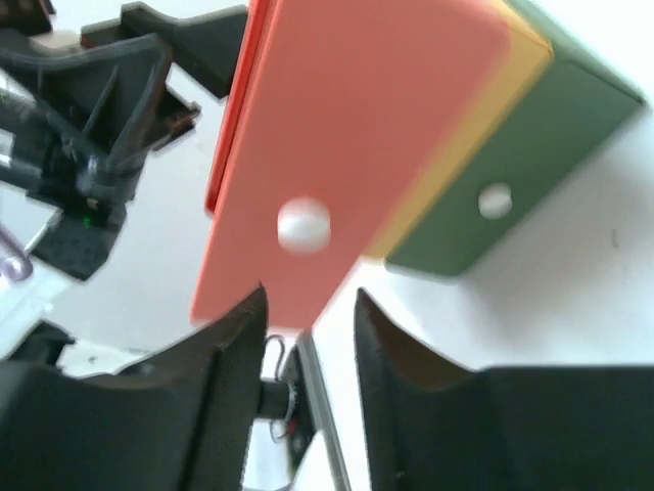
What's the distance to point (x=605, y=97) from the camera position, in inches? Roughly 8.7 inches from the viewpoint.
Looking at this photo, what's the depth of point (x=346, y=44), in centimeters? The depth is 12.2 centimeters.
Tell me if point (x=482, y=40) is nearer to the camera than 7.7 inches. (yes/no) Yes.
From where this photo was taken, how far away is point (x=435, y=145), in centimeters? Close to 16.1 centimeters.
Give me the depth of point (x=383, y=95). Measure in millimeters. I'd estimate 140 millimeters.
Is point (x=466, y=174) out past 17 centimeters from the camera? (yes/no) Yes.
